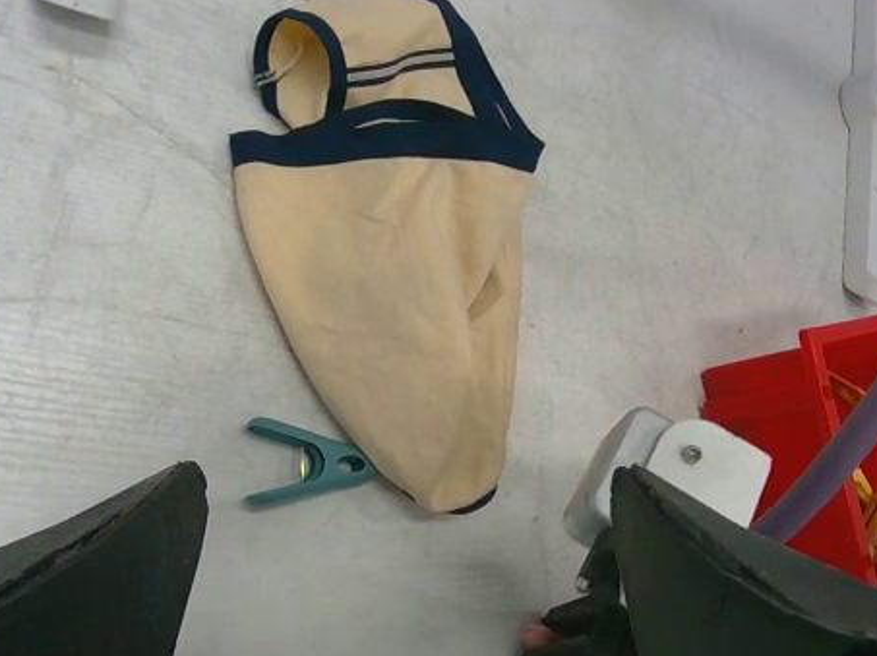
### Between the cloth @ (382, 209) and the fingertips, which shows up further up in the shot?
the cloth @ (382, 209)

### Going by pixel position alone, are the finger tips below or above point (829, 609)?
above

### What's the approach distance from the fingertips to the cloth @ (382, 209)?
roughly 7.1 inches

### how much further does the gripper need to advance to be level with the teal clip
roughly 3.6 inches

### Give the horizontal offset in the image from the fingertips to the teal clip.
left 1.5 inches

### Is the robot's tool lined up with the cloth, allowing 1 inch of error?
no

